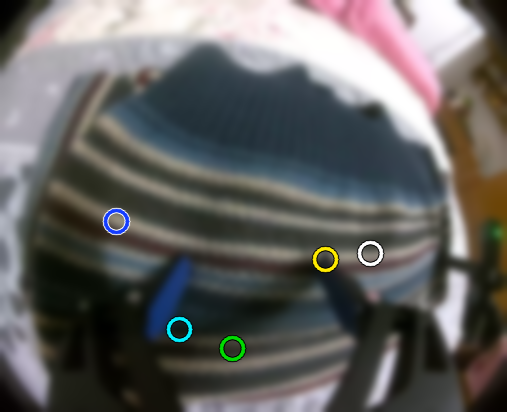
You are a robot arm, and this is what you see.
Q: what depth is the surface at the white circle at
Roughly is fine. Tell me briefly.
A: About 6 inches.
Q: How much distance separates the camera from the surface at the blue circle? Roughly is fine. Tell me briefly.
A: 3 inches or so.
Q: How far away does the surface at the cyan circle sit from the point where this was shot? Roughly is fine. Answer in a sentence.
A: The surface at the cyan circle sits about 4 inches away.
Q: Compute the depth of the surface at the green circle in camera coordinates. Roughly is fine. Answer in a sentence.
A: I'd estimate 4 inches.
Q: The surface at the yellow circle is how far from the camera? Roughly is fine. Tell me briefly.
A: About 4 inches from the camera.
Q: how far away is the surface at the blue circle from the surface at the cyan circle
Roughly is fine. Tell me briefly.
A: Roughly 3 inches in a straight line.
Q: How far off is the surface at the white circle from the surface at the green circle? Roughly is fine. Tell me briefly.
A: Straight line: 5 inches.
